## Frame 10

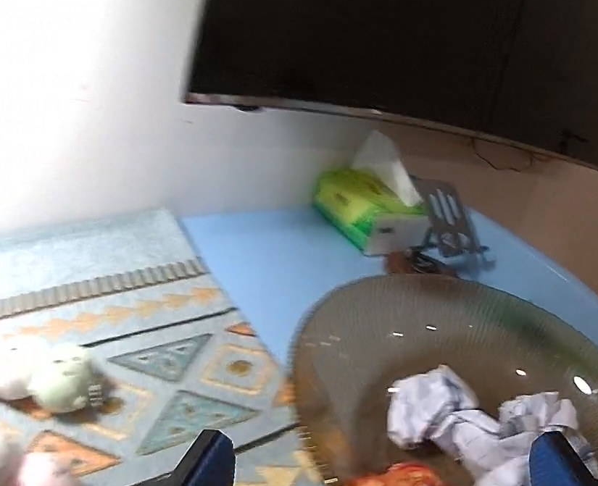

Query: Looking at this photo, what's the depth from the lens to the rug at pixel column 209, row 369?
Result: 312 mm
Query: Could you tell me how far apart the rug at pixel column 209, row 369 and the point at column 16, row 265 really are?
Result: 235 mm
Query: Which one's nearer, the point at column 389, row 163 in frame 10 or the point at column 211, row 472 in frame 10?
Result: the point at column 211, row 472 in frame 10
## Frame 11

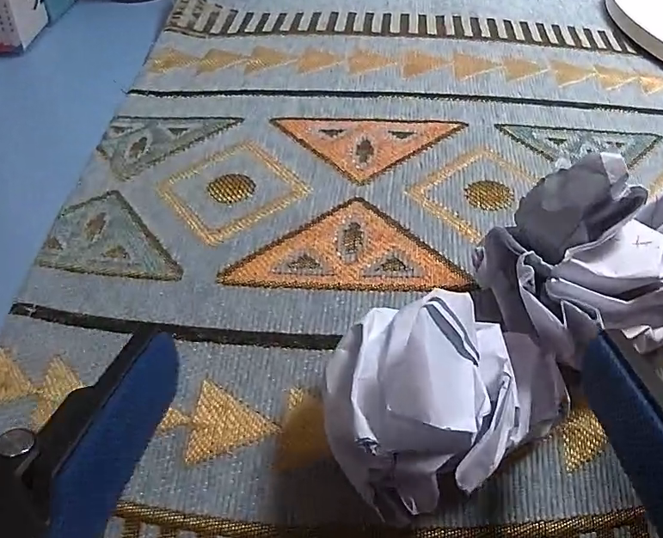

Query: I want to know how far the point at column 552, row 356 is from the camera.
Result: 120 mm
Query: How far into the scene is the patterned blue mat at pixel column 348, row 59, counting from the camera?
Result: 256 mm
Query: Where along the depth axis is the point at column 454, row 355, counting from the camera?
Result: 104 mm
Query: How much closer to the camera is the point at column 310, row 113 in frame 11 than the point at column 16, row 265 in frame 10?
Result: 144 mm
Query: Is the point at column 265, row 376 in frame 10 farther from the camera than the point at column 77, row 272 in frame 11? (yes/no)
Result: yes
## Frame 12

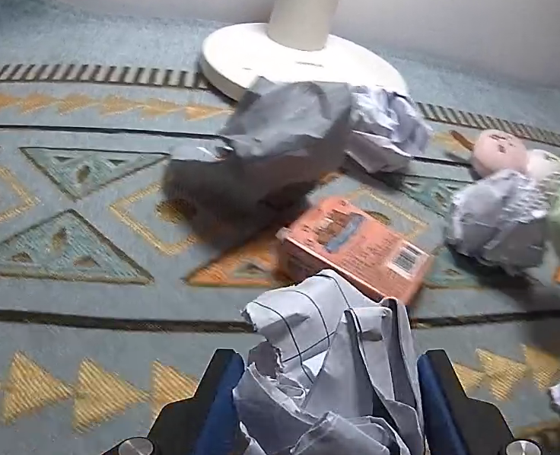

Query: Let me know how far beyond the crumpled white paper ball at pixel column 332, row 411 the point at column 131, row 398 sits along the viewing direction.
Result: 50 mm
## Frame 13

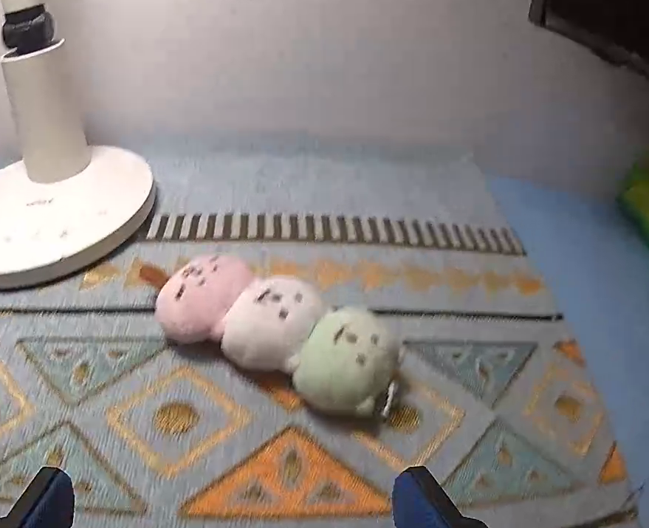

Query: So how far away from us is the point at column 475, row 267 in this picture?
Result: 290 mm
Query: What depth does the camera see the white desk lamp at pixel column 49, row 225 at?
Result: 244 mm
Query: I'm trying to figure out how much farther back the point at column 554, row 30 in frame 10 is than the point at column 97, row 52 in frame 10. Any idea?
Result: 147 mm
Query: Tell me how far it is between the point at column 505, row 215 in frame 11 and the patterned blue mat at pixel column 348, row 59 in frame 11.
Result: 124 mm
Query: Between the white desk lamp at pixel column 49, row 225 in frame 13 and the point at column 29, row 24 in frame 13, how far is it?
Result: 138 mm
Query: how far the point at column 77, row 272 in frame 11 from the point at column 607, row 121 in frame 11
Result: 241 mm
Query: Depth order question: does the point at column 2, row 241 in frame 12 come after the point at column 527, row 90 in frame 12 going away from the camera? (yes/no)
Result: no
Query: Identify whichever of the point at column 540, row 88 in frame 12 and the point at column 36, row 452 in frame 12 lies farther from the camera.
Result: the point at column 540, row 88 in frame 12
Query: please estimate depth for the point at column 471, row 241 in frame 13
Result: 312 mm
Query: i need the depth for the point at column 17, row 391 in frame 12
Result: 135 mm
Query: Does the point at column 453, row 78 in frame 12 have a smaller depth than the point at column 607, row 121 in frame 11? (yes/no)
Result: no
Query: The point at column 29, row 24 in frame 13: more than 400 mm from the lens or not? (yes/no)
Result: no
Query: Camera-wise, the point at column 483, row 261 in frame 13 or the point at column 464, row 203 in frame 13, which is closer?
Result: the point at column 483, row 261 in frame 13
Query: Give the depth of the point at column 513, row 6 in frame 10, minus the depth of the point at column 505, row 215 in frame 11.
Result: 277 mm
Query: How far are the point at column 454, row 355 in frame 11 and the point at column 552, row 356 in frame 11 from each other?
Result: 33 mm
